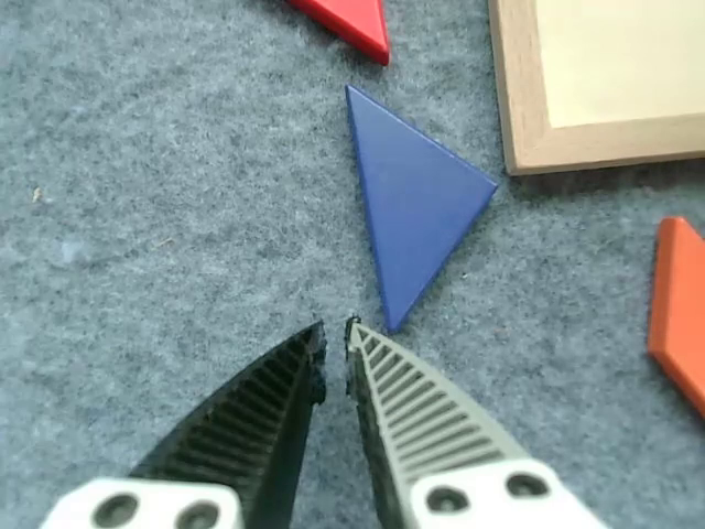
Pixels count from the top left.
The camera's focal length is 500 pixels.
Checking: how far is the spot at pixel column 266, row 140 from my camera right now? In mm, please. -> 138 mm.
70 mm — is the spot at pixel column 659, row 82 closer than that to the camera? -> No.
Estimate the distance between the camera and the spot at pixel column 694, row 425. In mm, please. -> 128 mm.
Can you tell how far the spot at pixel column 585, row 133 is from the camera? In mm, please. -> 125 mm.
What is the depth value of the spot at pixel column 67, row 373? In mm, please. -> 136 mm.
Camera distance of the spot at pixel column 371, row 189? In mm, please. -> 126 mm.
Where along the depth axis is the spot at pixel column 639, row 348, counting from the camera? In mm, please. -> 130 mm.
